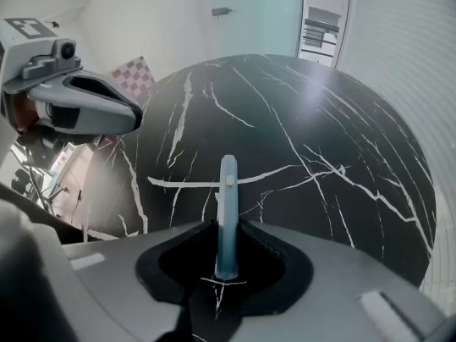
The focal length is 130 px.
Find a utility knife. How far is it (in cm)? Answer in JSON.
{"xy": [227, 217], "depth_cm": 10.0}
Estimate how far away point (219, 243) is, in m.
0.091
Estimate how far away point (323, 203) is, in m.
0.111
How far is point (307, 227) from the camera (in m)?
0.102
